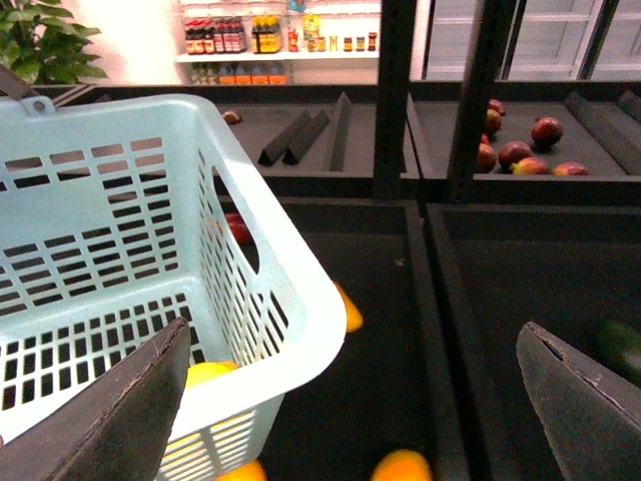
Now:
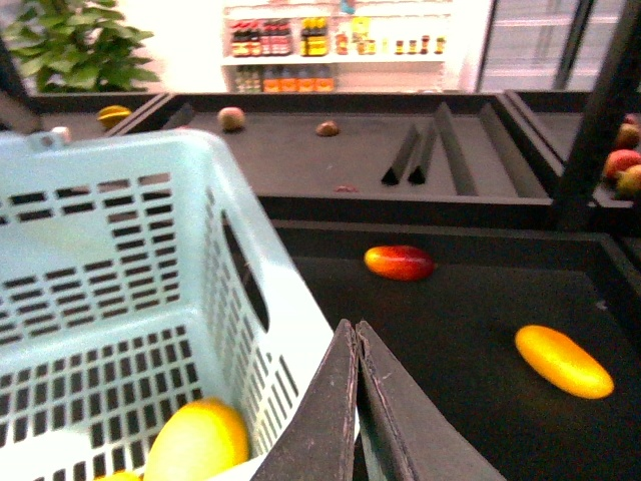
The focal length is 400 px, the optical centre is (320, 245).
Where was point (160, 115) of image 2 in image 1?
hidden
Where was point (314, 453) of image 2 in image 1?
on the gripper
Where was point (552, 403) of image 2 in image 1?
hidden
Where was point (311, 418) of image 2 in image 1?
on the gripper
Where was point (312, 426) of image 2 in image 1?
on the gripper
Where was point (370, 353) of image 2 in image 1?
on the gripper
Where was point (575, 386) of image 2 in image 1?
hidden
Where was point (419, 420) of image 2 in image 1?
on the gripper
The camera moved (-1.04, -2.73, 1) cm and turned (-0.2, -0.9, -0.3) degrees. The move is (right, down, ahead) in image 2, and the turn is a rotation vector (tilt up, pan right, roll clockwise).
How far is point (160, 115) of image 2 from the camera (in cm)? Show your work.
Same point in image 1: hidden, so can't triangulate
Depth ~ 136.5 cm
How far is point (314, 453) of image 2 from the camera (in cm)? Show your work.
Same point in image 1: it moves with the camera, so can't triangulate
Depth ~ 6.0 cm
